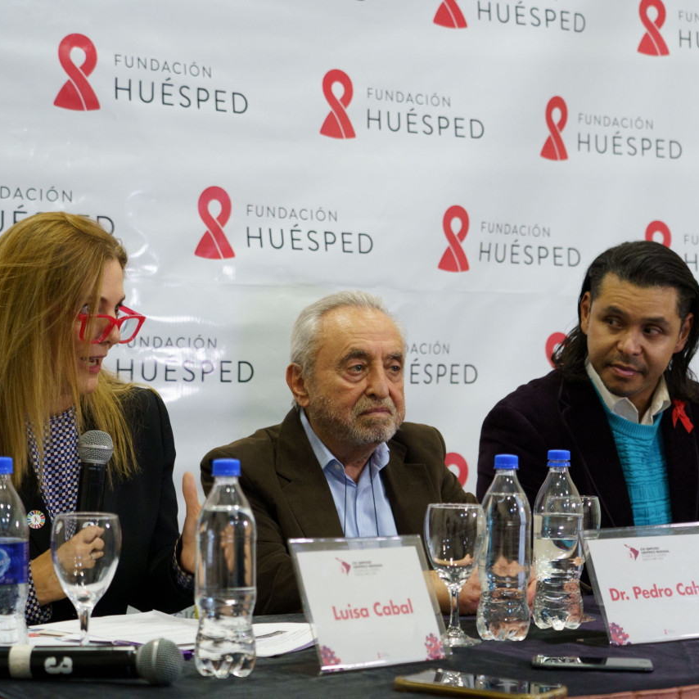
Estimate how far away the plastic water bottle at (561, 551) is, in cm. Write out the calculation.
Opposite edges: (558, 450), (558, 630)
Actual size ≈ 20.7 cm
Size in the image = 630 - 450 = 180 px
Focal length ≈ 3120 px
Distance from the camera = focal length · actual size / size in the image = 3120 · 20.7 / 180 = 358.8 cm
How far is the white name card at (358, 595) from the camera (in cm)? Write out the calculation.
Opposite edges: (302, 603), (438, 603)
Actual size ≈ 14.2 cm
Size in the image = 438 - 302 = 136 px
Distance from the camera = focal length · actual size / size in the image = 3120 · 14.2 / 136 = 325.8 cm
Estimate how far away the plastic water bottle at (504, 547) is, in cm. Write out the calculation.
Opposite edges: (510, 454), (503, 640)
Actual size ≈ 20.8 cm
Size in the image = √((510 - 503)² + (640 - 454)²) = 186 px
Distance from the camera = focal length · actual size / size in the image = 3120 · 20.8 / 186 = 348.9 cm
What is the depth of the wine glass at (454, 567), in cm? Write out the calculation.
Opposite edges: (454, 503), (454, 647)
Actual size ≈ 15.5 cm
Size in the image = 647 - 503 = 144 px
Distance from the camera = focal length · actual size / size in the image = 3120 · 15.5 / 144 = 335.8 cm
